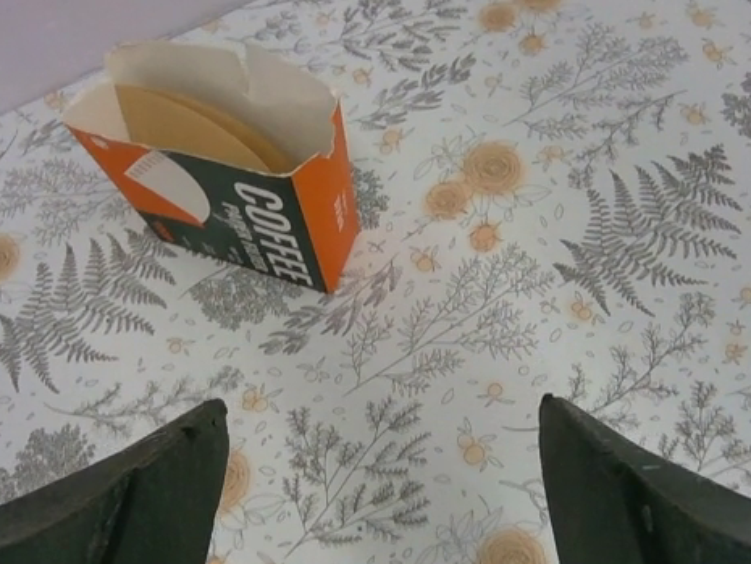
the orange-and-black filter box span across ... 16 cm
